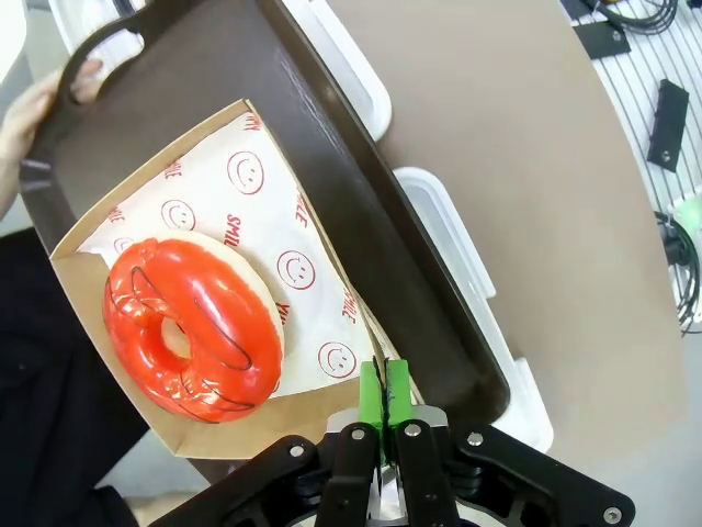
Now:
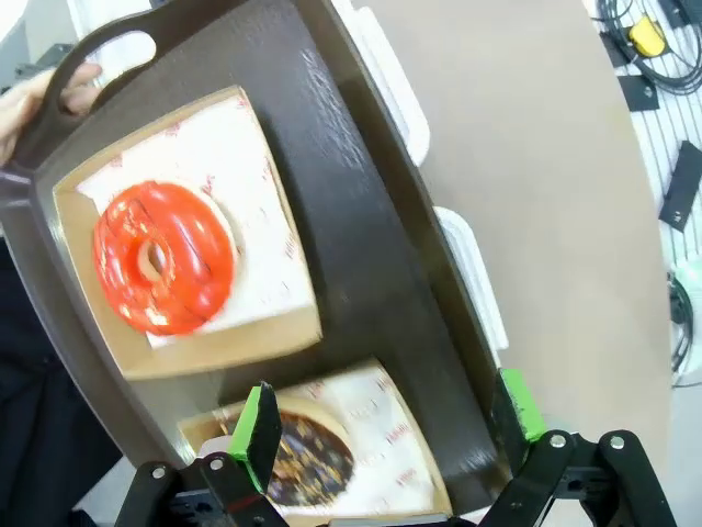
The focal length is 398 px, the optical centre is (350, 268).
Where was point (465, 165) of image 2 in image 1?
[429, 121]
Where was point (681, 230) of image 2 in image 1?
[673, 169]
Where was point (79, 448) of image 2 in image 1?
[105, 423]
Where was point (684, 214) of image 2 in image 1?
[674, 153]
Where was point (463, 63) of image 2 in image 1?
[415, 29]
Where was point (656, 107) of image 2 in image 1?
[627, 49]
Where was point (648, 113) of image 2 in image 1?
[620, 57]
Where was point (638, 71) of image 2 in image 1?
[604, 17]
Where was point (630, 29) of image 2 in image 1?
out of view
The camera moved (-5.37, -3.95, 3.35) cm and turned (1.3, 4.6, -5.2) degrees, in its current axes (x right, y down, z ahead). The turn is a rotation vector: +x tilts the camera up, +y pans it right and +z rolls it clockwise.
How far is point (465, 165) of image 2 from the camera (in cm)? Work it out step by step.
In image 1: (429, 121)
Lens distortion: too large to triangulate
Depth ≈ 40.3 cm
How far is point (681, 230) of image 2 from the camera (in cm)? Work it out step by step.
In image 1: (673, 169)
Lens distortion: too large to triangulate
Depth ≈ 49.8 cm
